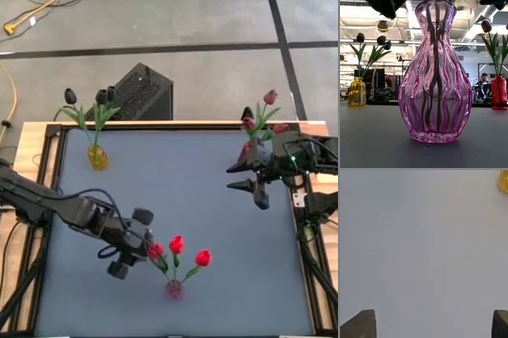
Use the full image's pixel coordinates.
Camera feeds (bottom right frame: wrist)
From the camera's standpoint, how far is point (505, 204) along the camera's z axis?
592 mm

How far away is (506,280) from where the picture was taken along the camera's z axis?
48.9cm

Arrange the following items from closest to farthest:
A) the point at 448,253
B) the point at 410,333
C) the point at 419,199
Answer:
the point at 410,333 < the point at 448,253 < the point at 419,199

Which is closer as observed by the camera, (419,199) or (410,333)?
(410,333)

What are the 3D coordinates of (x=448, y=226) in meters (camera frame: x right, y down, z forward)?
(0.040, -0.045, 0.559)

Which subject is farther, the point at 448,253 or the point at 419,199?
the point at 419,199

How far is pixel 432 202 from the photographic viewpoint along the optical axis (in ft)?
1.96

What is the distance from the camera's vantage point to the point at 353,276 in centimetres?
49.7

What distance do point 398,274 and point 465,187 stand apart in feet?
0.75

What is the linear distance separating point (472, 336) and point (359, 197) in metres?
0.34

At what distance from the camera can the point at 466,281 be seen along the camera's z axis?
1.606 ft

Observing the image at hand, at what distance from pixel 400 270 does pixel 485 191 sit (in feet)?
0.76

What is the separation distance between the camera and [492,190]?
2.022 feet

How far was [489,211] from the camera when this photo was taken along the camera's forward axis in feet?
1.90

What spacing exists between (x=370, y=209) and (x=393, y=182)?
84 mm

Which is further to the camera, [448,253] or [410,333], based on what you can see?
[448,253]

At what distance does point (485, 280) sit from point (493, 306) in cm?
4.5

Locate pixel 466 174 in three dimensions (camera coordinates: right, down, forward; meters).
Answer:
(0.081, -0.154, 0.648)

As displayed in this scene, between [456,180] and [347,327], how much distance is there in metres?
0.58

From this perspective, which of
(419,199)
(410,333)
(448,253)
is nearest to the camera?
(410,333)

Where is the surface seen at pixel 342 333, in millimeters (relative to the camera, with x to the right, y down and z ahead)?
(-21, 21, 84)

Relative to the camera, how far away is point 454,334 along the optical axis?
0.43 m

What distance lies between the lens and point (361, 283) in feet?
1.60
